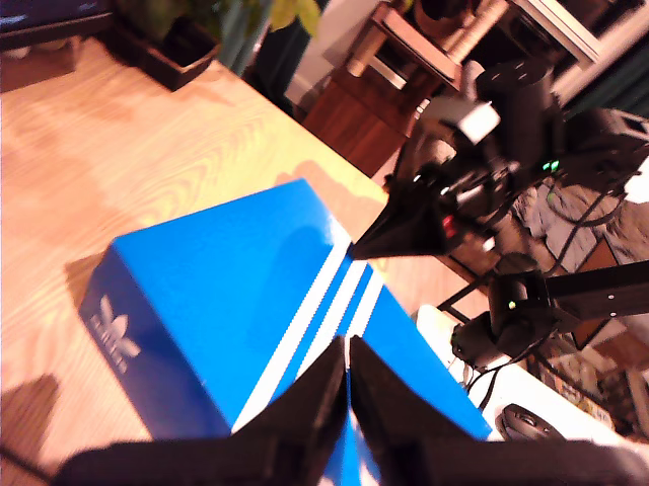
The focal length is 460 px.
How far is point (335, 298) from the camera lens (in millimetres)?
407

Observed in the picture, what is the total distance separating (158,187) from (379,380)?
1.559 ft

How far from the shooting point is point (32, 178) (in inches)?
17.23

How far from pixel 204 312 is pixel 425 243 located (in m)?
0.201

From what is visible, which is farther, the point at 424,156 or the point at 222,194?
the point at 222,194

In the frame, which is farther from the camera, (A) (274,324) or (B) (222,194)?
(B) (222,194)

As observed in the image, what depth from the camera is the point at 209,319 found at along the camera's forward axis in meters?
0.327

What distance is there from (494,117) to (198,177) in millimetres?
346

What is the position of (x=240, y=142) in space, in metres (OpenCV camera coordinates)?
(-0.133, -0.154, 0.641)

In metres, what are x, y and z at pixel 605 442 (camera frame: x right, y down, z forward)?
(0.421, 0.299, 0.719)

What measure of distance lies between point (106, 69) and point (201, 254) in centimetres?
36.8

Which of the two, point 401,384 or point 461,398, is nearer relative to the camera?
point 401,384

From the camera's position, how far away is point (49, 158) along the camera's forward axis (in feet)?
1.509

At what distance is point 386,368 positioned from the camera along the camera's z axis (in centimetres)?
10.8

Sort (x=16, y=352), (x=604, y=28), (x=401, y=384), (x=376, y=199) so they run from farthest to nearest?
(x=604, y=28)
(x=376, y=199)
(x=16, y=352)
(x=401, y=384)

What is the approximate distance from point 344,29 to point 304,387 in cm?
199.6

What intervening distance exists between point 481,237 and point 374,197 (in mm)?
385

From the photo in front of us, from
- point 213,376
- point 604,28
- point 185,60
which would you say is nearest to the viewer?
point 213,376

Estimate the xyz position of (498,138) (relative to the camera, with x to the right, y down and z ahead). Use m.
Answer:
(0.141, -0.099, 0.399)

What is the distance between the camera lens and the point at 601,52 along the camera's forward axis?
1.820 m

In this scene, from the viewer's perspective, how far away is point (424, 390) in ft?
1.311

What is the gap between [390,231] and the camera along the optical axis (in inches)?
15.96

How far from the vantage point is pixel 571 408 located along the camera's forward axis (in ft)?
2.365
